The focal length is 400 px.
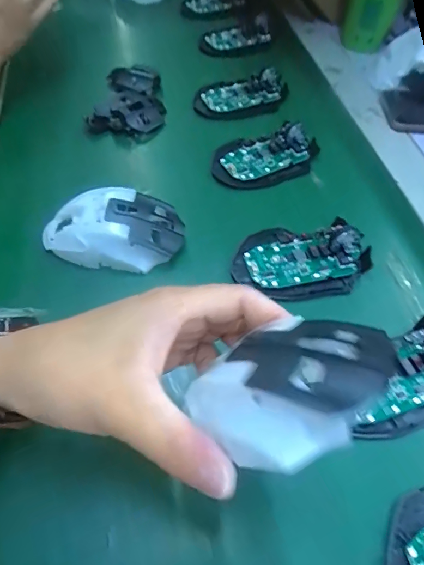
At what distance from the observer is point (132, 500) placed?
0.271 m

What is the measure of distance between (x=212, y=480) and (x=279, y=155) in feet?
1.118

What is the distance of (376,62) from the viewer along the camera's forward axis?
546mm

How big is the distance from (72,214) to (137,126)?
15.0 centimetres

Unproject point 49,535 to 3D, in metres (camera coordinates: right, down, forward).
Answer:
(-0.103, 0.161, 0.256)

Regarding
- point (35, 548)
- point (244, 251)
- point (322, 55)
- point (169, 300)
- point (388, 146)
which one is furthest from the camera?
point (322, 55)

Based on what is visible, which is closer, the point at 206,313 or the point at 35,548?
the point at 206,313

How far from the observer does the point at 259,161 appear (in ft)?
1.354

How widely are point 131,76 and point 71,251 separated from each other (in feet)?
0.897

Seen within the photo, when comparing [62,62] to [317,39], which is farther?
[317,39]

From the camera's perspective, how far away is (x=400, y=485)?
254 mm

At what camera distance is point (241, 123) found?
47.0cm

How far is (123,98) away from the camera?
44.1 cm

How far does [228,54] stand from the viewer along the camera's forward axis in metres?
0.554

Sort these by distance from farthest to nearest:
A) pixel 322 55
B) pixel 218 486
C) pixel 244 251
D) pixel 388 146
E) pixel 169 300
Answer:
pixel 322 55
pixel 388 146
pixel 244 251
pixel 169 300
pixel 218 486

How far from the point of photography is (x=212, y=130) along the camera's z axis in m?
0.465

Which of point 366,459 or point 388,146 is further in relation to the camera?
point 388,146

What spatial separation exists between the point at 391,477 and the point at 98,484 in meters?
0.190

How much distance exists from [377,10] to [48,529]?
2.163ft

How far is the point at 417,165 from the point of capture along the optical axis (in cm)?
43.1

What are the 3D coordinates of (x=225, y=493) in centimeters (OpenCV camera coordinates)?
(0.5, 7.9, 15.1)

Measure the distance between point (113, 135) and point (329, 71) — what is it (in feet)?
0.994

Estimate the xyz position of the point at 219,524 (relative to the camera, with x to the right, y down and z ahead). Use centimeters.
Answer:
(0.5, 15.9, 26.5)
